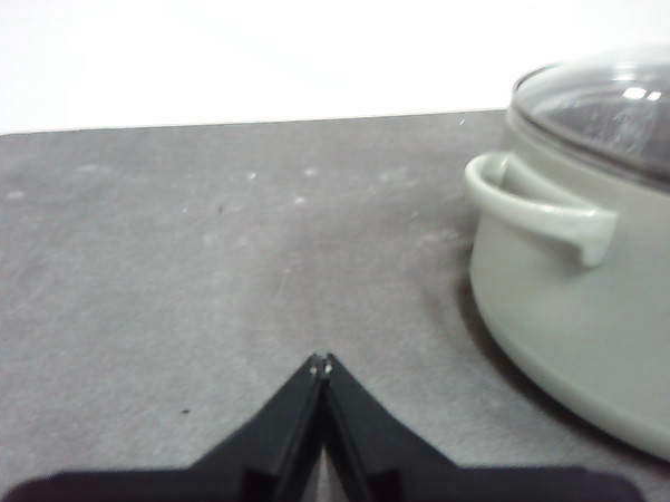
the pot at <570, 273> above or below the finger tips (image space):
above
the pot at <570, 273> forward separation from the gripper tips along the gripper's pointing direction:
91 mm
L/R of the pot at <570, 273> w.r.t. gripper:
right
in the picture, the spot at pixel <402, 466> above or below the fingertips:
below
